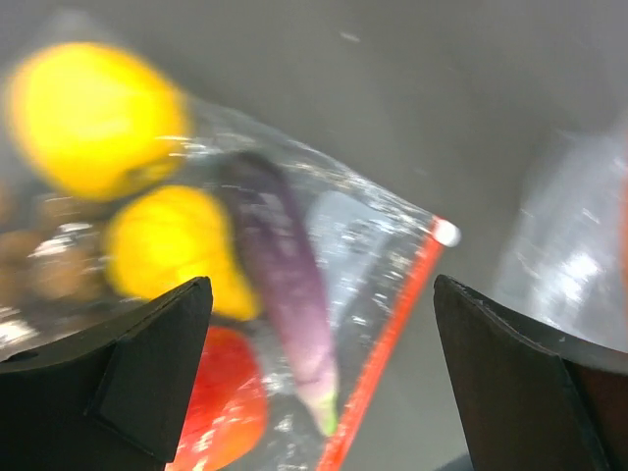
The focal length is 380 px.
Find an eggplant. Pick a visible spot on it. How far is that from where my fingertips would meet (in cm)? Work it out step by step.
Where the fingertips would meet: pixel (321, 285), depth ≈ 14.9 cm
Eggplant: pixel (278, 254), depth ≈ 21.8 cm
Ahead = object depth - fingertip depth = 21.8 - 14.9 = 6.9 cm
Right of the fingertips ≈ -2.4 cm
Down from the fingertips ≈ -0.9 cm
Total distance = sqrt(ahead^2 + right^2 + down^2) = sqrt(6.9^2 + (-2.4)^2 + (-0.9)^2) = 7.4 cm
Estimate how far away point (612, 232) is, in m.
0.294
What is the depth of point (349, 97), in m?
0.267
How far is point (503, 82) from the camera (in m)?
0.285
